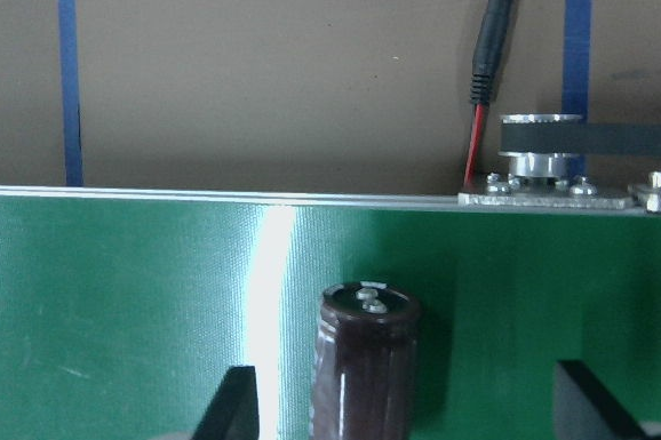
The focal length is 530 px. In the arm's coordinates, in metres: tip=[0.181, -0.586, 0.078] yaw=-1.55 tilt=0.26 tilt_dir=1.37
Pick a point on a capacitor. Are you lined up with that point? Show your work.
Capacitor: pixel (368, 319)
Spot straight below the gripper: (402, 378)
Offset right in the image ≈ -0.008 m
Offset up in the image ≈ 0.021 m
Image right, in the arm's axes = (cos(yaw), sin(yaw)) = (cos(-1.55), sin(-1.55)) = (0.021, -1.000)
Image up, in the arm's axes = (-sin(yaw), cos(yaw)) = (1.000, 0.021)
Move = offset right * image right + offset up * image up = -0.008 * (0.021, -1.000) + 0.021 * (1.000, 0.021) = (0.021, 0.008) m
New position = tip + move = (0.181, -0.586) + (0.021, 0.008) = (0.202, -0.578) m
Distance to move = sqrt(0.021^2 + 0.008^2) = 0.022 m
Lined up (within 0.02 m)? 0.022 >= 0.02, so no
